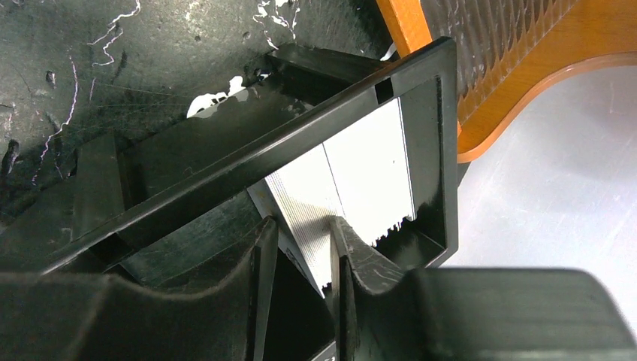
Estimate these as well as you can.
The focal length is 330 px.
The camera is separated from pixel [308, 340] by 6.2 in.
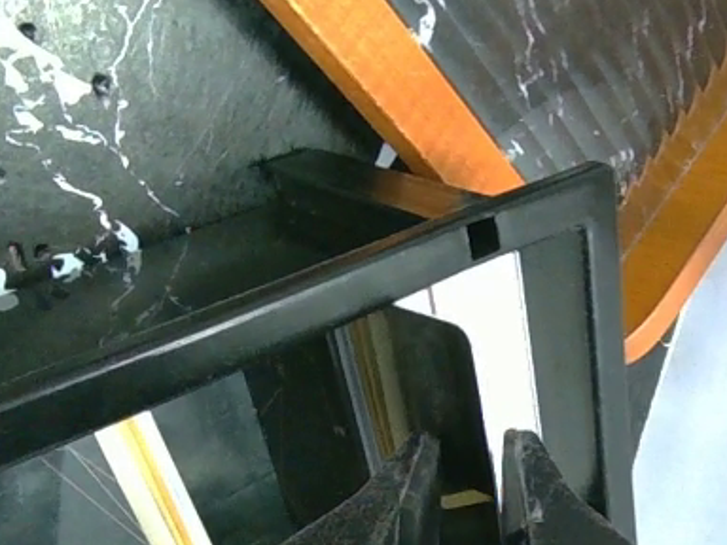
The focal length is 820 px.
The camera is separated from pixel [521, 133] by 9.5 in.
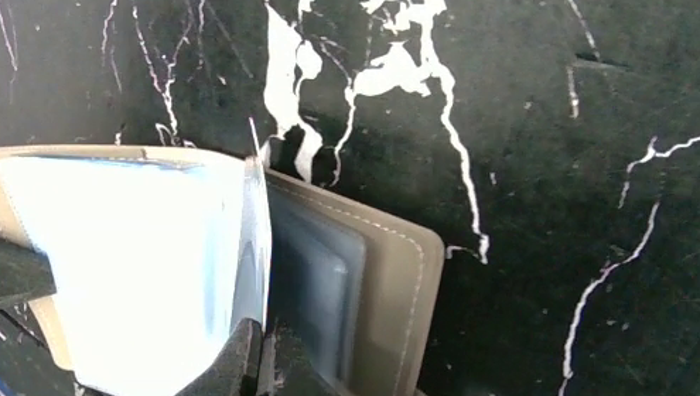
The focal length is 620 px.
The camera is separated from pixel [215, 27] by 6.6 in.
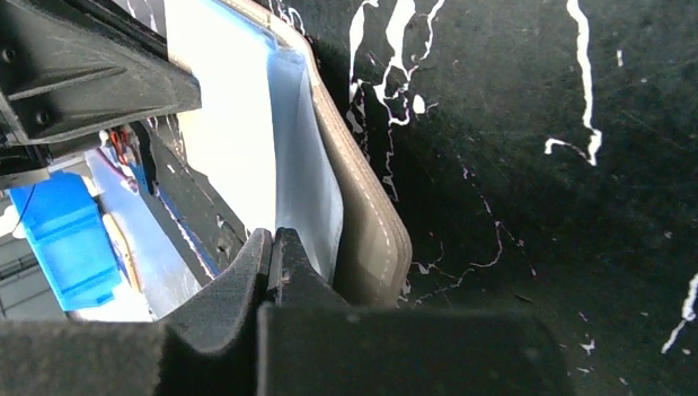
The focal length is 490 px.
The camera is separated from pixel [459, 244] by 5.2 in.
